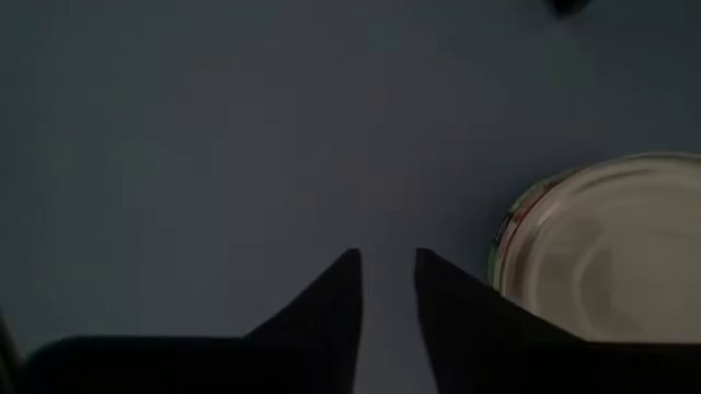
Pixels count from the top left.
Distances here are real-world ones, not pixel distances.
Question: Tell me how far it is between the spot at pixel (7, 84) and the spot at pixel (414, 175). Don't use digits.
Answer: twenty-two centimetres

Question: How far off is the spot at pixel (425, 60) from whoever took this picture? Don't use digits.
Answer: fifteen centimetres

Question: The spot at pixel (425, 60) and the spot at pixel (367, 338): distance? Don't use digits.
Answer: twelve centimetres

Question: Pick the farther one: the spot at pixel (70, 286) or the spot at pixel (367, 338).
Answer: the spot at pixel (70, 286)

